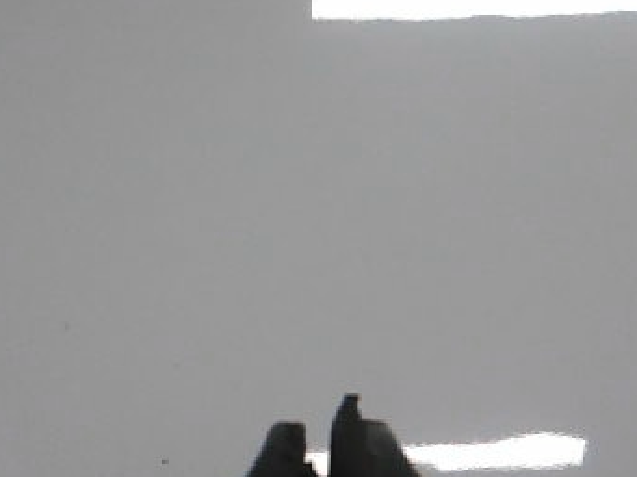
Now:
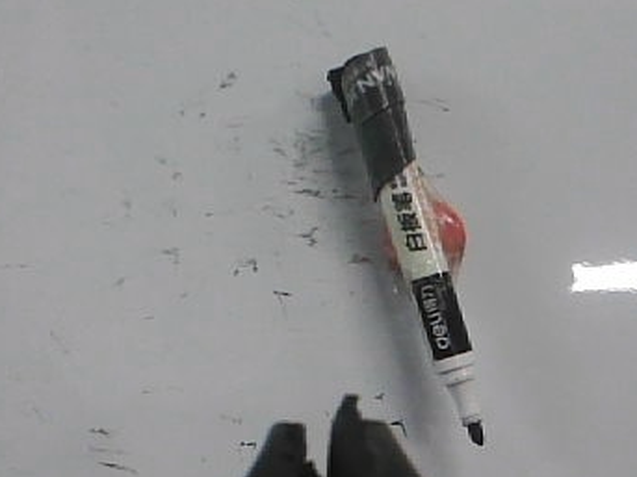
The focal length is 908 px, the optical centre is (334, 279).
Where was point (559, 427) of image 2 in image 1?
out of view
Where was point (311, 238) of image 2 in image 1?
out of view
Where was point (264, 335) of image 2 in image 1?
out of view
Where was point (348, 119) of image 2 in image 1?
out of view
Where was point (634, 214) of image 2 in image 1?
out of view
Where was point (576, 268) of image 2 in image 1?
out of view
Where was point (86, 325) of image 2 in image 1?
out of view
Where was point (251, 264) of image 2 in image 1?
out of view
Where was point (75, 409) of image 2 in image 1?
out of view
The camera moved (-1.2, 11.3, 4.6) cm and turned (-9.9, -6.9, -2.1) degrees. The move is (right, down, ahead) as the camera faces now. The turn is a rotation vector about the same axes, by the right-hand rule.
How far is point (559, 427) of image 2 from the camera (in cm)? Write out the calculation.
Match in image 1: out of view, so can't triangulate
Depth ~ 32.5 cm
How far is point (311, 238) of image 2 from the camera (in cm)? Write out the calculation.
Match in image 1: out of view, so can't triangulate
Depth ~ 33.2 cm
